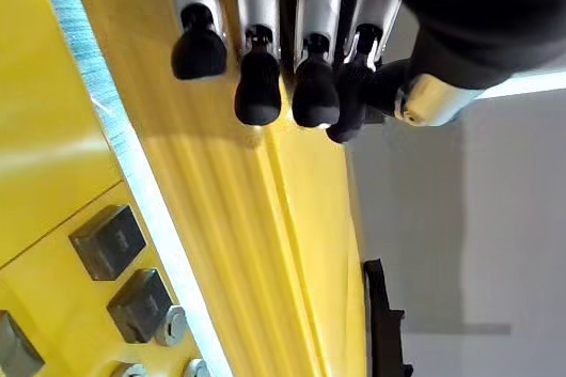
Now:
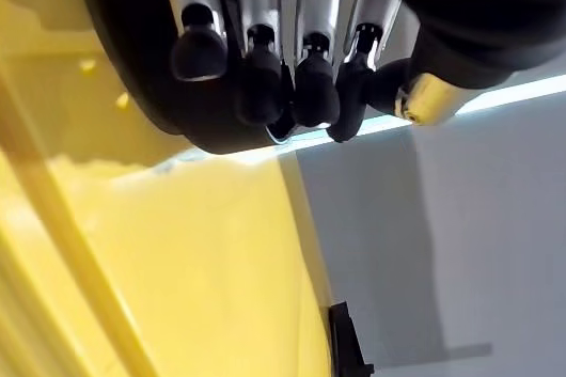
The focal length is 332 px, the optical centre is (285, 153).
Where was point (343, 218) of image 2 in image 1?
[378, 184]
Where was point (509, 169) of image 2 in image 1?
[555, 152]
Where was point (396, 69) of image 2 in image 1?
on the gripper
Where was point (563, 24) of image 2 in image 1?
on the gripper
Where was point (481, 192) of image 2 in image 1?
[521, 173]
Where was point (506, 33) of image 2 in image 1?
on the gripper
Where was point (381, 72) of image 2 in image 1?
on the gripper
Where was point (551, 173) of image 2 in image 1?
out of view
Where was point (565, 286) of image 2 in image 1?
out of view
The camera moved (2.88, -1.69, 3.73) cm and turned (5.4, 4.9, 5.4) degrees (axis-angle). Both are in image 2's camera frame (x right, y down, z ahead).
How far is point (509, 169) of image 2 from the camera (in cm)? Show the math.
Match in image 1: (555, 152)
Lens distortion: small
Without the rotation = (555, 152) rotated by (-5.4, -4.9, -5.4) degrees = (511, 160)
Disparity in y = 160 - 169 = -9 px, too small to triangulate
Depth ≈ 66.4 cm
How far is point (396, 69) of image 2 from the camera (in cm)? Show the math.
Match in image 1: it moves with the camera, so can't triangulate
Depth ≈ 10.7 cm
